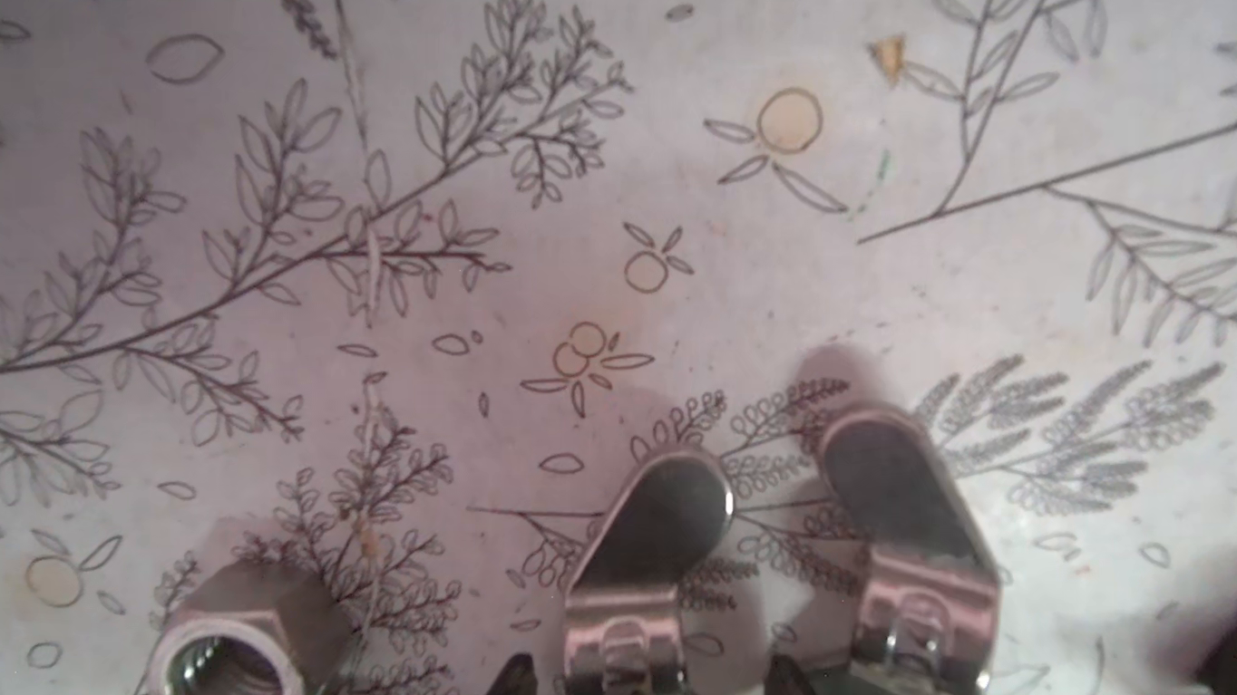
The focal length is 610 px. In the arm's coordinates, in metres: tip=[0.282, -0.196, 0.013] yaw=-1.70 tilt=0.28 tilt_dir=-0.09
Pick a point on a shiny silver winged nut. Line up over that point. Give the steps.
Shiny silver winged nut: at (635, 619)
Where the gripper would land: (648, 693)
Gap right in the picture ≈ -0.002 m
Gap up in the picture ≈ 0.014 m
Picture right, in the arm's axes = (cos(yaw), sin(yaw)) = (cos(-1.70), sin(-1.70)) = (-0.129, -0.992)
Picture up, in the arm's axes = (-sin(yaw), cos(yaw)) = (0.992, -0.129)
Move = gap right × picture right + gap up × picture up = -0.002 × (-0.129, -0.992) + 0.014 × (0.992, -0.129) = (0.014, 0.000) m
Goal = tip + move = (0.282, -0.196) + (0.014, 0.000) = (0.296, -0.196) m
Distance to move = √(0.014² + 0.000²) = 0.014 m
Lined up before the move (within 0.02 m)? 0.014 < 0.02, so yes
